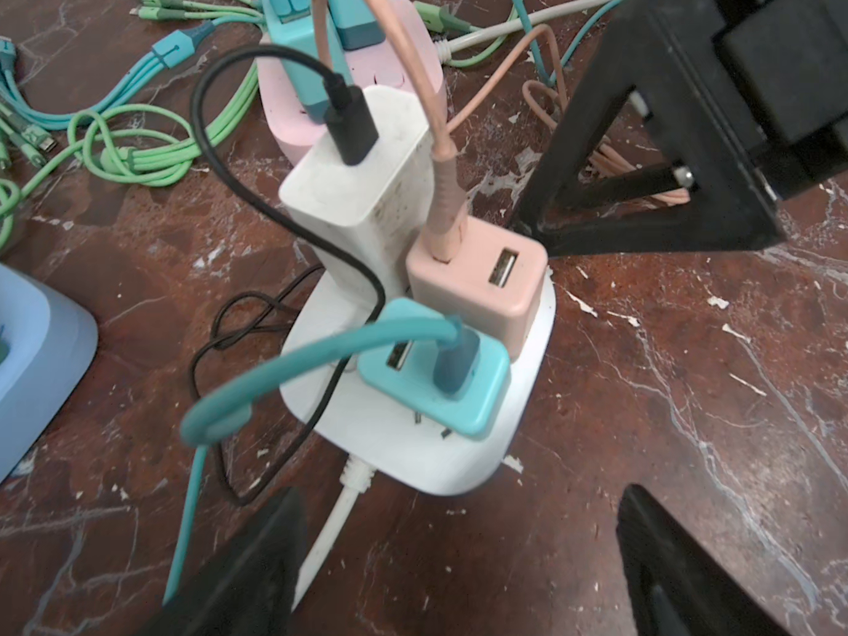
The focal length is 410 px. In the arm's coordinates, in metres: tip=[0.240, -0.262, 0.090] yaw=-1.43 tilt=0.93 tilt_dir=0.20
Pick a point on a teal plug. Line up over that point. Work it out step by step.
Teal plug: pixel (450, 381)
Going straight down, the gripper lands at: (474, 505)
Gap right in the image ≈ -0.001 m
Gap up in the image ≈ 0.025 m
Image right, in the arm's axes = (cos(yaw), sin(yaw)) = (cos(-1.43), sin(-1.43)) = (0.140, -0.990)
Image up, in the arm's axes = (-sin(yaw), cos(yaw)) = (0.990, 0.140)
Move = gap right · image right + gap up · image up = -0.001 · (0.140, -0.990) + 0.025 · (0.990, 0.140) = (0.025, 0.004) m
Target = tip + move = (0.240, -0.262) + (0.025, 0.004) = (0.265, -0.258) m
Length of the move = √(0.025² + 0.004²) = 0.025 m
Lined up before moving (within 0.02 m)? 0.025 ≥ 0.02, so no
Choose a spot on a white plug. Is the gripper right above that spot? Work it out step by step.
White plug: pixel (364, 204)
Going straight down, the gripper lands at: (474, 505)
Gap right in the image ≈ -0.027 m
Gap up in the image ≈ 0.074 m
Image right, in the arm's axes = (cos(yaw), sin(yaw)) = (cos(-1.43), sin(-1.43)) = (0.140, -0.990)
Image up, in the arm's axes = (-sin(yaw), cos(yaw)) = (0.990, 0.140)
Move = gap right · image right + gap up · image up = -0.027 · (0.140, -0.990) + 0.074 · (0.990, 0.140) = (0.069, 0.037) m
Target = tip + move = (0.240, -0.262) + (0.069, 0.037) = (0.309, -0.225) m
Length of the move = √(0.069² + 0.037²) = 0.078 m
Lined up (within 0.02 m)? 0.078 ≥ 0.02, so no
